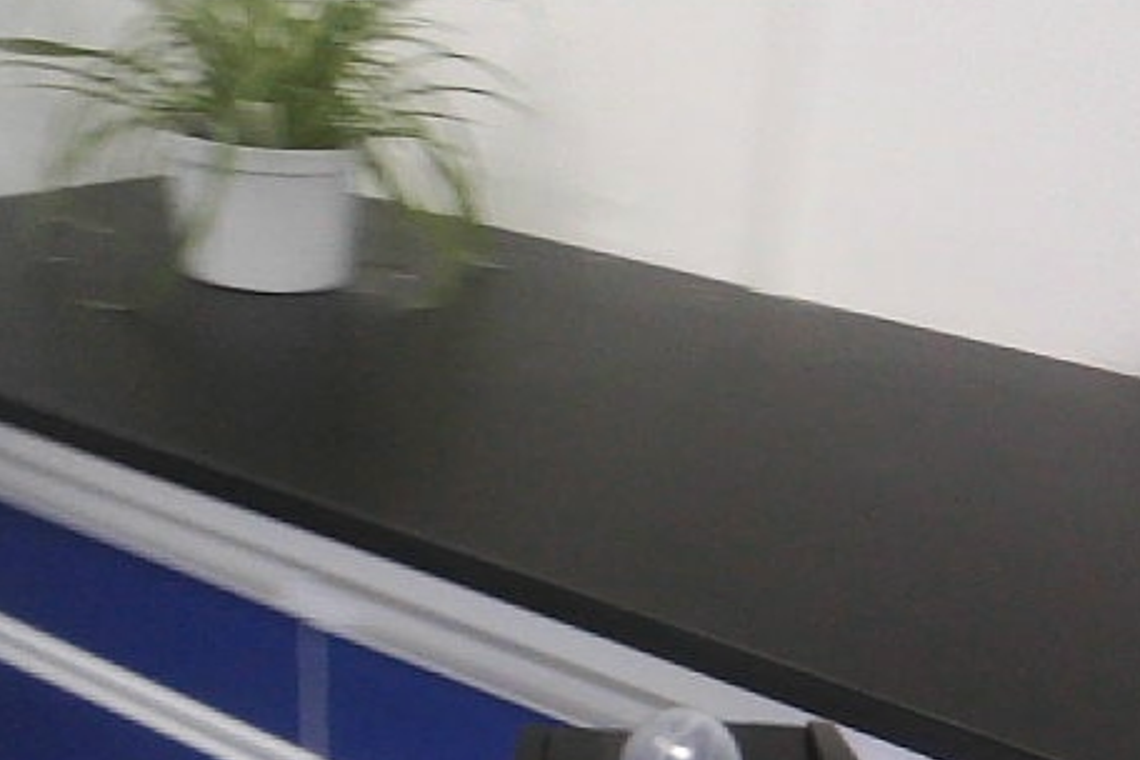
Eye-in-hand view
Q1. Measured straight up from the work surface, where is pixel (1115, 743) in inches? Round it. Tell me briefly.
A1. It's 0 in up.

